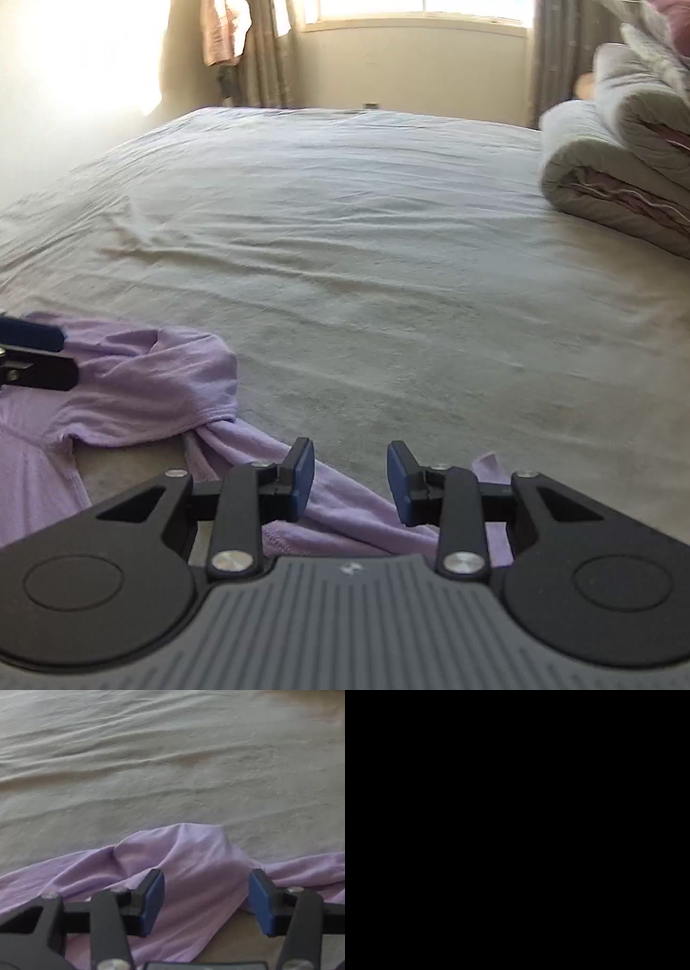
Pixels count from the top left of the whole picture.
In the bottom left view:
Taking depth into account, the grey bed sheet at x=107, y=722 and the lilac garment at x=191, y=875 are 0.299 metres apart.
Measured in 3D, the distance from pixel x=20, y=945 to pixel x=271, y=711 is 0.508 metres.
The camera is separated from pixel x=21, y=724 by 0.427 metres.
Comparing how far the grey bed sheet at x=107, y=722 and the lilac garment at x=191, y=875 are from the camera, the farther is the grey bed sheet.
